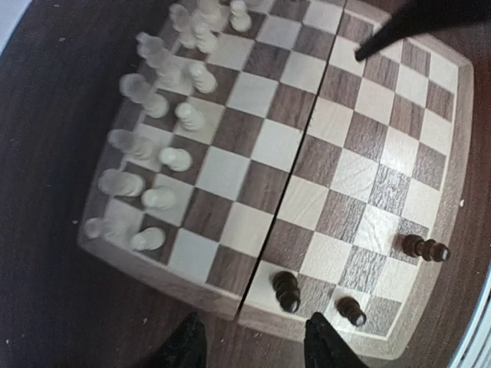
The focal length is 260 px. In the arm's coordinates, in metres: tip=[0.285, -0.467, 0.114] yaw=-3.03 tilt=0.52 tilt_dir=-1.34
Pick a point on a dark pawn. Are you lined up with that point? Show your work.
Dark pawn: pixel (285, 285)
Going straight down, the gripper lands at: (262, 279)
Error right in the image ≈ 0.015 m
Error up in the image ≈ 0.001 m
Image right, in the arm's axes = (cos(yaw), sin(yaw)) = (cos(-3.03), sin(-3.03)) = (-0.994, -0.111)
Image up, in the arm's axes = (-sin(yaw), cos(yaw)) = (0.111, -0.994)
Move = error right · image right + error up · image up = 0.015 · (-0.994, -0.111) + 0.001 · (0.111, -0.994) = (-0.015, -0.003) m
Target = tip + move = (0.285, -0.467) + (-0.015, -0.003) = (0.270, -0.470) m
Length of the move = √((-0.015)² + (-0.003)²) = 0.015 m
Lined up (within 0.02 m)? 0.015 < 0.02, so yes
